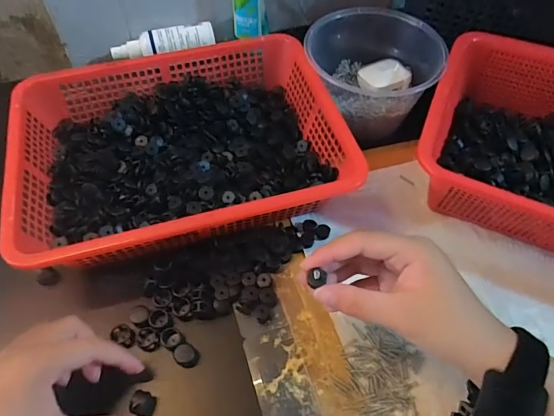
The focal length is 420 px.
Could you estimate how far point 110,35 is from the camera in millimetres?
529

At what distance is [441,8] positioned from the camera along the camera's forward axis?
0.469 m

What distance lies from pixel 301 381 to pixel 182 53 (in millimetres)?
349

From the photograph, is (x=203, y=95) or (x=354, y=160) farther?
(x=203, y=95)

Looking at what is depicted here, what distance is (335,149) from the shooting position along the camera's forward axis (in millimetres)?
391

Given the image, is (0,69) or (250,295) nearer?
(250,295)

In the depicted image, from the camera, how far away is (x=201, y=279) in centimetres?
36.7

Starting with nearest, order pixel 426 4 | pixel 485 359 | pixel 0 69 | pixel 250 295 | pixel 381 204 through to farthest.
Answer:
pixel 485 359 < pixel 250 295 < pixel 381 204 < pixel 426 4 < pixel 0 69

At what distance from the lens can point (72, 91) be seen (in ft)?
1.434

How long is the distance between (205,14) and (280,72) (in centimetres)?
15.9

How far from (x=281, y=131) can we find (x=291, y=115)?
2.2 centimetres

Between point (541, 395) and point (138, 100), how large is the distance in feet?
1.416

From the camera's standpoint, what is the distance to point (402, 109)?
0.444 meters

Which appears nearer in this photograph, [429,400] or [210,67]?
[429,400]

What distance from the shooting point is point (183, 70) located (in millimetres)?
454

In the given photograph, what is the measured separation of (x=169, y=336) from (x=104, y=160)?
0.578 feet

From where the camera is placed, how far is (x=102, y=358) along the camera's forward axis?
295mm

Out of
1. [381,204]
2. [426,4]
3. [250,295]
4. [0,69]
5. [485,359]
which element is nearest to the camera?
[485,359]

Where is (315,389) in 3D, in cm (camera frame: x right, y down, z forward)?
(3.0, 14.2, 32.4)

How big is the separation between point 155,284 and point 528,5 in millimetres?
474

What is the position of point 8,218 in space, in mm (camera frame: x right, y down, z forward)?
(-212, 8, 325)

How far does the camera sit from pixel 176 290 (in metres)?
0.362

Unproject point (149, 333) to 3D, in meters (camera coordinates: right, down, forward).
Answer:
(-0.107, 0.104, 0.344)
